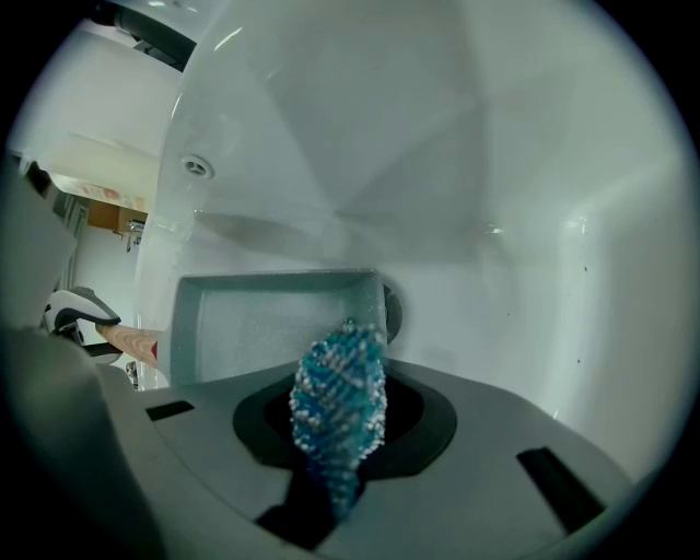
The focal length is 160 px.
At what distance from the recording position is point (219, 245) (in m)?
0.169

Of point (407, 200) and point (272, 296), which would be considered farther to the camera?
point (272, 296)

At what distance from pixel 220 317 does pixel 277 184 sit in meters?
0.138

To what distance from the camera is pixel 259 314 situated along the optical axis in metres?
0.140

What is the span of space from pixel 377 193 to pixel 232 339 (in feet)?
0.588

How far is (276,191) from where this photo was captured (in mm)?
109

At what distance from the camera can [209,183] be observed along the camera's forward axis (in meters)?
0.102

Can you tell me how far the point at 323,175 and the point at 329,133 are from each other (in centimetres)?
2.8

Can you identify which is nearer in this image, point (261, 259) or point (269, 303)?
point (269, 303)

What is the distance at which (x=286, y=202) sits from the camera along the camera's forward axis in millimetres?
122

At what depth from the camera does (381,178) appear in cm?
8.4

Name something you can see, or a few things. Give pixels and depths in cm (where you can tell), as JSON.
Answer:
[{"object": "small square grey-green pan", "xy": [268, 323], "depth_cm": 13.9}, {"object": "blue-and-white mesh scrubber", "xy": [340, 399]}]

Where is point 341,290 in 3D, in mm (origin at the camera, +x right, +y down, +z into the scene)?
(-7, 11, 140)

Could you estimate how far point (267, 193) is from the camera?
112mm

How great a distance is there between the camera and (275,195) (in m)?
0.113

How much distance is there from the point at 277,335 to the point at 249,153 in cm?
14.0

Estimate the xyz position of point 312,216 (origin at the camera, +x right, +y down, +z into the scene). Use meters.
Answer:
(-0.031, -0.051, 0.131)

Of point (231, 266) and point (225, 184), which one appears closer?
point (225, 184)
